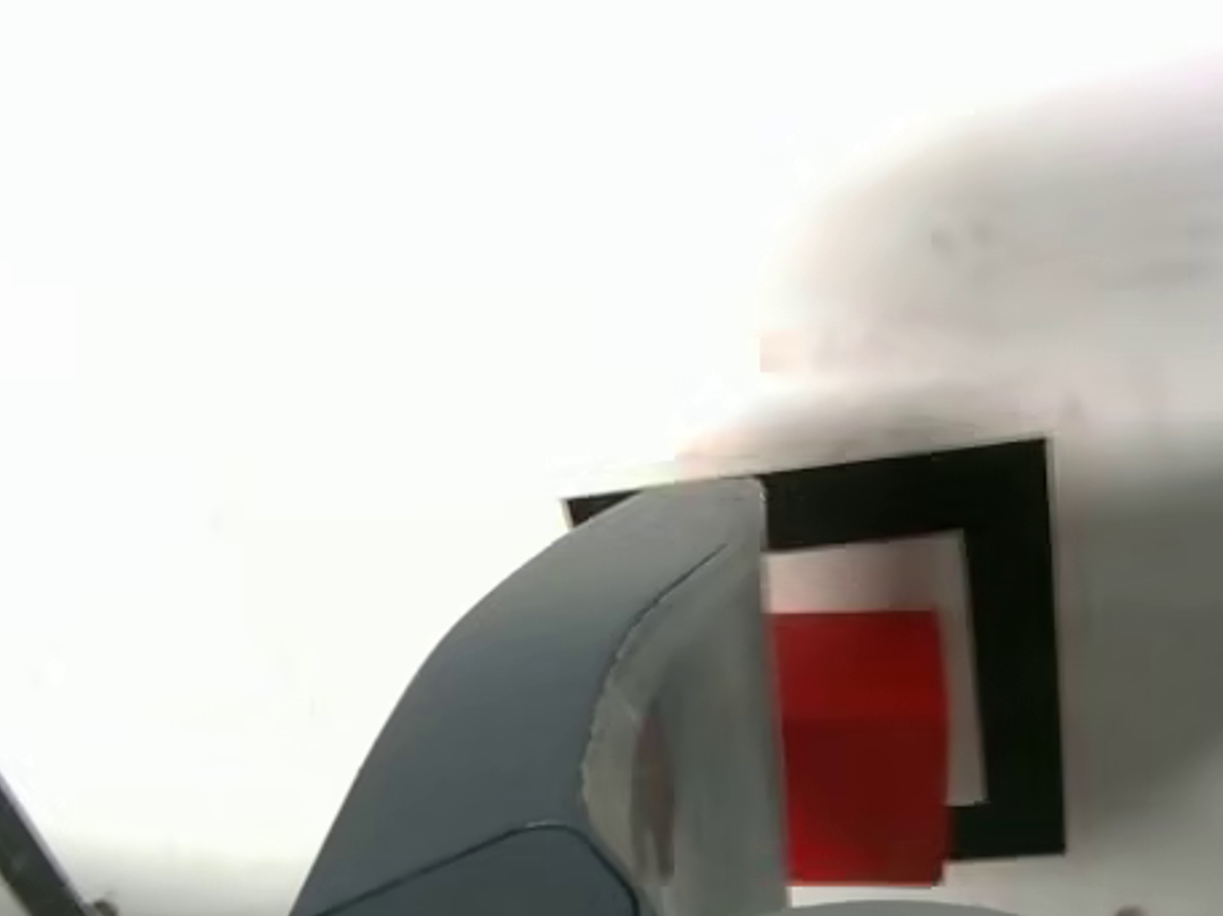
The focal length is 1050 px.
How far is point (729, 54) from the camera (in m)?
0.172
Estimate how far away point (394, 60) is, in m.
0.178
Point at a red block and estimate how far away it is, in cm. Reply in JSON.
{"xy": [863, 708], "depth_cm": 19.1}
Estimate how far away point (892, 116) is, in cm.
17.5
